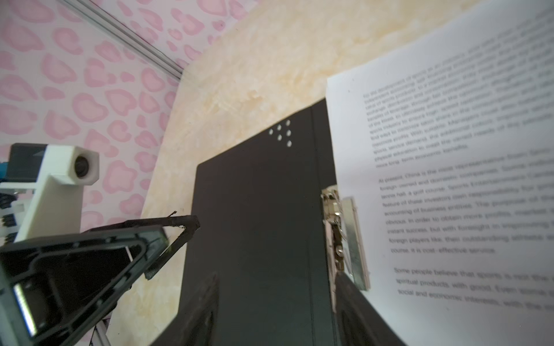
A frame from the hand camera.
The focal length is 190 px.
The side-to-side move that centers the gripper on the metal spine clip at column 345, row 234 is 63 millimetres right.
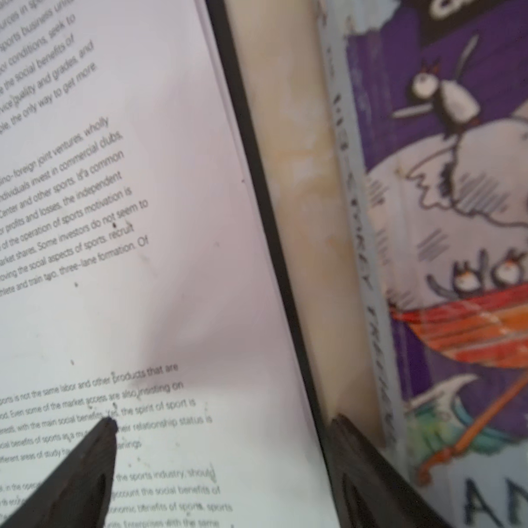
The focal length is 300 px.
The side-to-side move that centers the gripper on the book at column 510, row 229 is 59 millimetres right.
